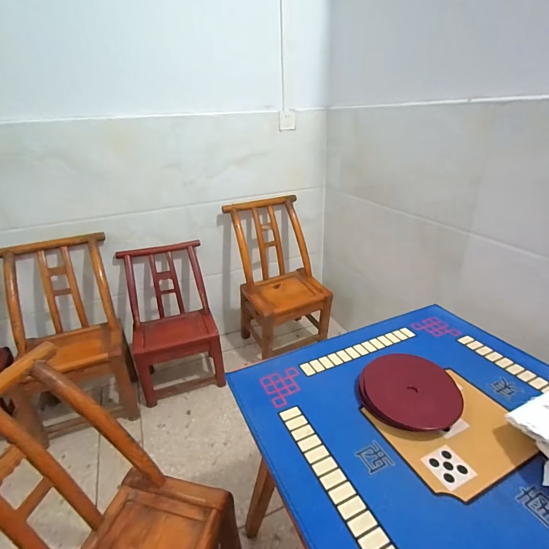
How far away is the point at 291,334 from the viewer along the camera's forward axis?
1996mm

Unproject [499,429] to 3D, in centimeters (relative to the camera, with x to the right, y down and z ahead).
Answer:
(41.7, 28.7, 63.1)

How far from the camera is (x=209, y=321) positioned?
168.6cm

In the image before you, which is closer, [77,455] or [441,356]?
[441,356]

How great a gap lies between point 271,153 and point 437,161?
801 millimetres

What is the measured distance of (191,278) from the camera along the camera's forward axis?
179.2cm

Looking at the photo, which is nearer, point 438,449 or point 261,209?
point 438,449

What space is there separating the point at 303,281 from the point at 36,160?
128.1 cm

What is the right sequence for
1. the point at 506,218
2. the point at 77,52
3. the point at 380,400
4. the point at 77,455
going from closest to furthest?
the point at 380,400
the point at 506,218
the point at 77,52
the point at 77,455

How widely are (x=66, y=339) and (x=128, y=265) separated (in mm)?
409

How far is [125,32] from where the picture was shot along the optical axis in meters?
1.25

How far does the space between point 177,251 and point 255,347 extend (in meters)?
0.65

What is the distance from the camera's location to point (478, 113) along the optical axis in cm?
104.4

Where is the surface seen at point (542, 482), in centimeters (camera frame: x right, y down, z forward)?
(42.7, 33.2, 54.2)

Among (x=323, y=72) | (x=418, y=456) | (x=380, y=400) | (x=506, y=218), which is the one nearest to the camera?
(x=418, y=456)

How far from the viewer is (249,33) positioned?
1.49 metres

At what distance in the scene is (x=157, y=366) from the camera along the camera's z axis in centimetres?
180.9

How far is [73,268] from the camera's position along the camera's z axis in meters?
1.50

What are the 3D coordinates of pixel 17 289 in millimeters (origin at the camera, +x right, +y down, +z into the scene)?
(-1062, 61, 1404)

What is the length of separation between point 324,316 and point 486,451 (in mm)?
1228

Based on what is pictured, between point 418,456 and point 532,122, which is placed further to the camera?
point 532,122

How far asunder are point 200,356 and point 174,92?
1293 millimetres

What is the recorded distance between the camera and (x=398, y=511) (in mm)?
531
